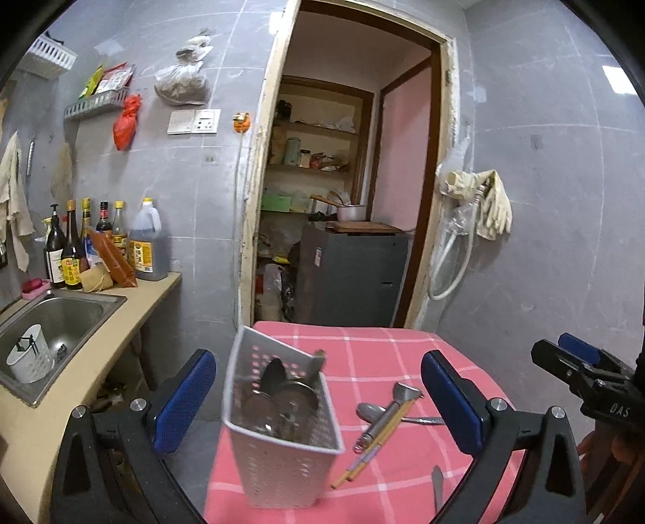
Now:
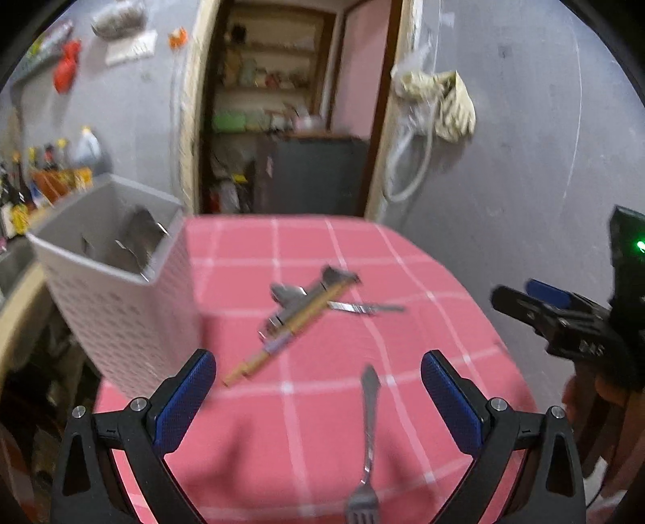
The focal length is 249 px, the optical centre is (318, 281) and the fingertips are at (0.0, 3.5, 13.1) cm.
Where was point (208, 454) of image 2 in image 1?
out of view
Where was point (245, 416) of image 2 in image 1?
[355, 510]
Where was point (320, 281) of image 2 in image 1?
[395, 400]
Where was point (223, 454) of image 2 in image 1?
out of view
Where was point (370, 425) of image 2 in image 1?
[439, 507]
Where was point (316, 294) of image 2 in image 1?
[393, 410]
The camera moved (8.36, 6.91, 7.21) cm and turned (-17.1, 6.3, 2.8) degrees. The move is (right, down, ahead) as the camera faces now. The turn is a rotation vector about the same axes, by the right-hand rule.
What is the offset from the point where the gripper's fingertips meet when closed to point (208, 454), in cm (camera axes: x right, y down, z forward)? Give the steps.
Same point in image 1: out of view, so can't triangulate
Depth by eye ≈ 13.8 cm
Right of the camera ≈ -8.2 cm
Down from the camera ≈ 12.9 cm
From the fingertips = (right, down, depth) − fingertips = (-8.2, 12.9, 13.8) − (0.0, 3.5, 13.1) = (-8.2, 9.4, 0.7) cm
Between the fingers? no
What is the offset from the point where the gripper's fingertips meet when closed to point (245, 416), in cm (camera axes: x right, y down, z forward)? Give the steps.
Same point in image 1: (355, 510)
Lens distortion: too large to triangulate
Depth by eye ≈ 17.3 cm
Right of the camera ≈ -5.9 cm
Down from the camera ≈ 11.0 cm
From the fingertips = (right, down, depth) − fingertips = (-5.9, 11.0, 17.3) − (0.0, 3.5, 13.1) = (-5.9, 7.5, 4.2) cm
Between the fingers? no
